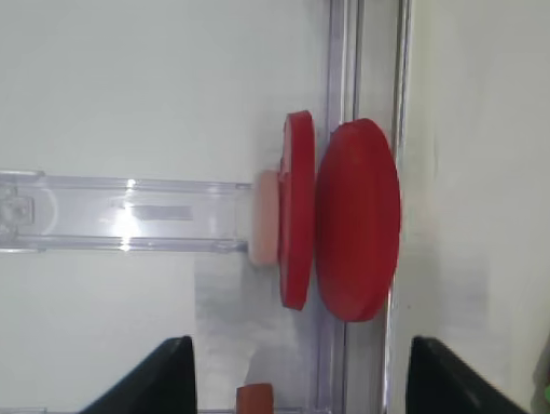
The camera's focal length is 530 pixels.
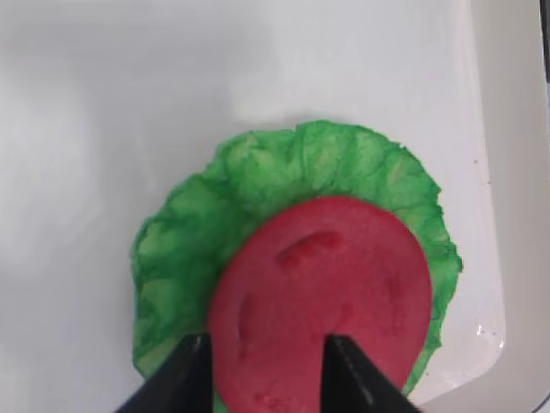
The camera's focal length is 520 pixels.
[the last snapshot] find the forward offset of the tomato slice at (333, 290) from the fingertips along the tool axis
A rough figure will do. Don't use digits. Four centimetres.
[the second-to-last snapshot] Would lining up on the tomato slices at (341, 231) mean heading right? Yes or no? Yes.
